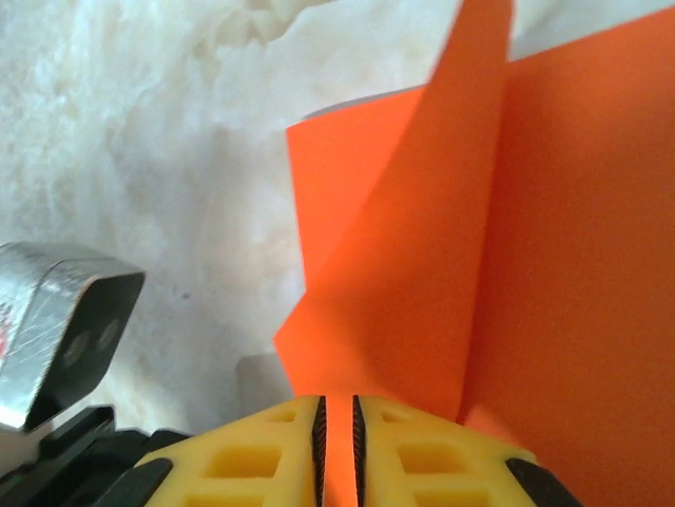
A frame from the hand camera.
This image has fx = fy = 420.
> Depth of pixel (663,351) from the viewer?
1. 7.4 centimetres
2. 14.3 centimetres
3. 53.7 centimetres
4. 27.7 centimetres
1
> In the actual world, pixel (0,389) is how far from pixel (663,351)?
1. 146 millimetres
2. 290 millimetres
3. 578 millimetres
1
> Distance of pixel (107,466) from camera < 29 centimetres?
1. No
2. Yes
2
